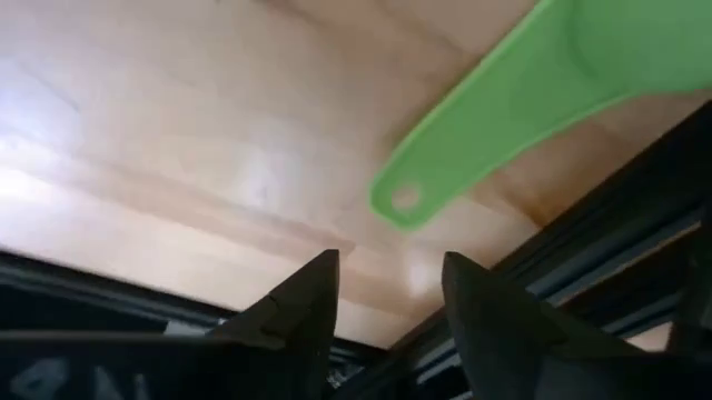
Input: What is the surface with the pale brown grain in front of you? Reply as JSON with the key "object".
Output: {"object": "wooden surface"}
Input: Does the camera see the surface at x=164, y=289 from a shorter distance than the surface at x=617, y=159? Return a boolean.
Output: False
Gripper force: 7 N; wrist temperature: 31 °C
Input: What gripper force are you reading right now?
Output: My gripper force reads 7 N.
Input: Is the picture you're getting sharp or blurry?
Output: It's rather blurry, with soft edges and little fine detail.
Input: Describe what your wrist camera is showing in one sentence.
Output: A green plastic utensil with a hole in its handle lies on a light wooden surface with dark edging, with the dark jaws of my gripper at the bottom of the view.
